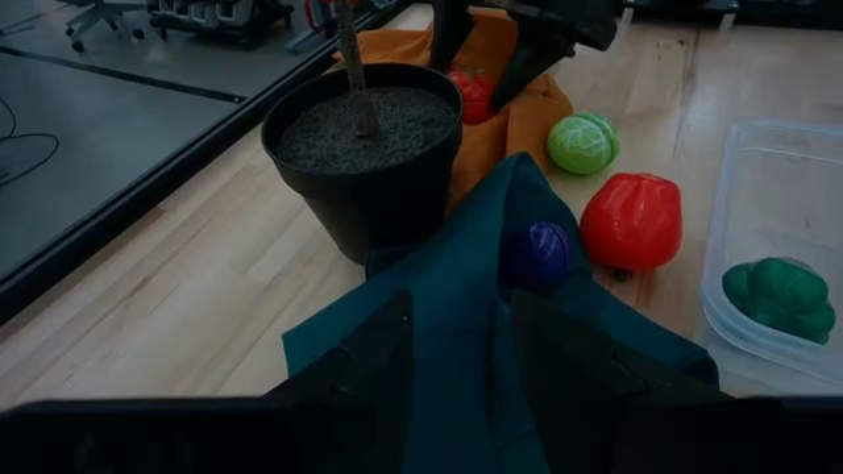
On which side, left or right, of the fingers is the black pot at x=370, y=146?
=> Left
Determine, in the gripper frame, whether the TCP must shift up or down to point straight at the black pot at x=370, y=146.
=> Up
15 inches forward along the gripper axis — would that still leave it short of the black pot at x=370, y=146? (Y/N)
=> N
